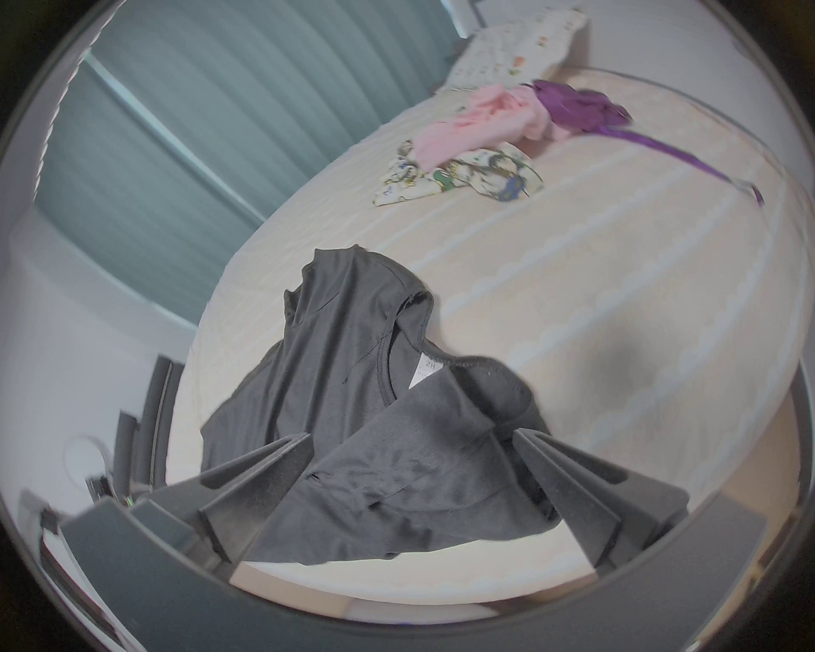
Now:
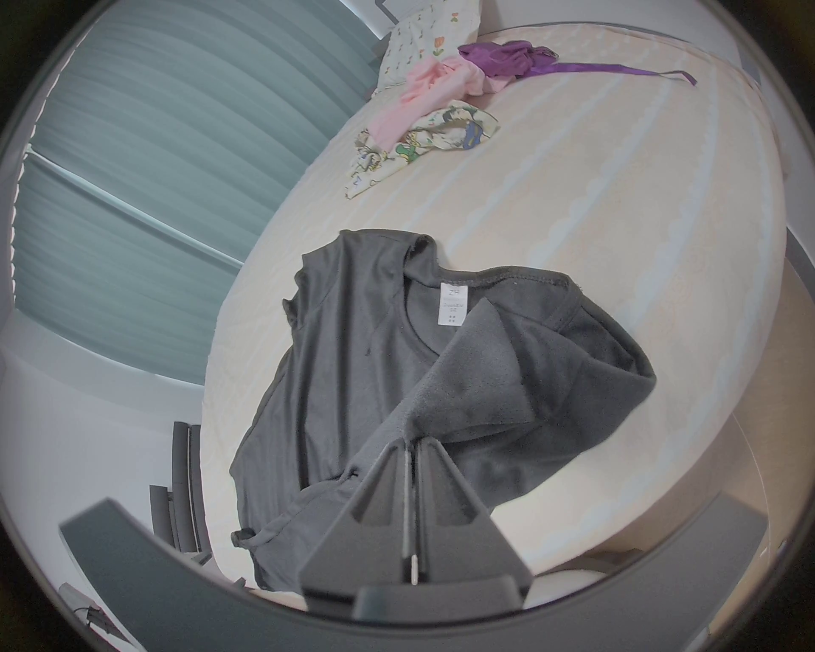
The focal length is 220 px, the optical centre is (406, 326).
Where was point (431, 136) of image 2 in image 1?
[471, 173]
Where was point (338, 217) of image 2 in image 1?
[360, 221]
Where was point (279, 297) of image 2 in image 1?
[284, 282]
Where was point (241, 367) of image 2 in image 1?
[234, 332]
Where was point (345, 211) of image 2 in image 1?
[368, 218]
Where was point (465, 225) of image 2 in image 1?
[468, 291]
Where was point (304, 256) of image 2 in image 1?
[317, 251]
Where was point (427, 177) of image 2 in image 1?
[453, 217]
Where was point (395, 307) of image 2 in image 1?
[379, 349]
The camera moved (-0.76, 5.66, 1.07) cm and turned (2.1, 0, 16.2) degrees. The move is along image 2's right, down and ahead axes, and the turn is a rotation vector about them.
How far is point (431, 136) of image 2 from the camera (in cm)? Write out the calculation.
Same point in image 1: (471, 173)
Lens distortion: too large to triangulate
Depth ≈ 25.3 cm
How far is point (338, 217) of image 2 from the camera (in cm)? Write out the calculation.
Same point in image 1: (360, 221)
Lens distortion: too large to triangulate
Depth ≈ 38.6 cm
